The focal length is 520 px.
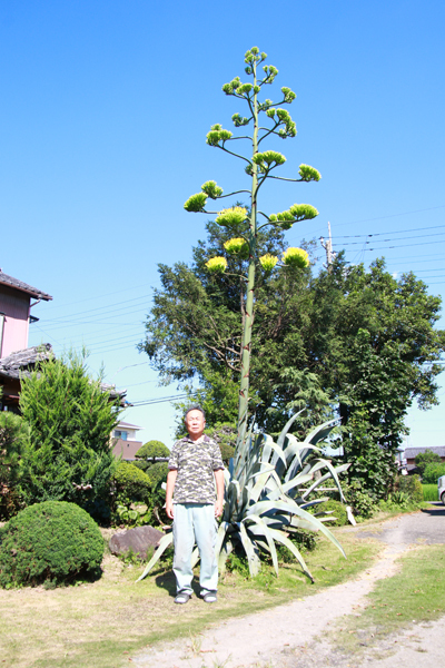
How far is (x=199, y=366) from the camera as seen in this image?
71.4 feet

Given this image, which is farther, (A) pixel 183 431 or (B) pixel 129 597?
(A) pixel 183 431

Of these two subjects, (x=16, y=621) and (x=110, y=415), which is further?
(x=110, y=415)

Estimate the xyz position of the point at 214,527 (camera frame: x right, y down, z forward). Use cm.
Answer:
(-8, 176, 477)

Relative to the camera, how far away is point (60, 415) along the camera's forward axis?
6.60 m

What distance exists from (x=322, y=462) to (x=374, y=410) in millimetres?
7866

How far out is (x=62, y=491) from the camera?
652cm

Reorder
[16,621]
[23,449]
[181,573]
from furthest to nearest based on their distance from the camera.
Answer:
[23,449] → [181,573] → [16,621]

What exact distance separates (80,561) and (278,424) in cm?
1542

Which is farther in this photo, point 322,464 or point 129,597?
point 322,464

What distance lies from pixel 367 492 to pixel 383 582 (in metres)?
7.94

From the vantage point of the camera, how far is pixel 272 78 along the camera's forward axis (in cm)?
702

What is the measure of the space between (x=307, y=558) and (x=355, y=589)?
1.62 metres

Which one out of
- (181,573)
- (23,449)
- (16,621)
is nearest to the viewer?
(16,621)

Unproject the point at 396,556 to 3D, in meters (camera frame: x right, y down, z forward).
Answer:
(2.40, 3.06, 7.22)

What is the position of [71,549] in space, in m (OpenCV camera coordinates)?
(-1.45, 2.07, 5.04)

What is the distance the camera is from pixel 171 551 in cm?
600

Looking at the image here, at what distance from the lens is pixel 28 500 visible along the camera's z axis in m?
6.39

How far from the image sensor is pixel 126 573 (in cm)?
566

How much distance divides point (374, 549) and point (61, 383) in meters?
5.09

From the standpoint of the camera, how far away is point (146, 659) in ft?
10.4

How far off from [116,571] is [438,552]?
444 cm

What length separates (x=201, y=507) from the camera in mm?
4719
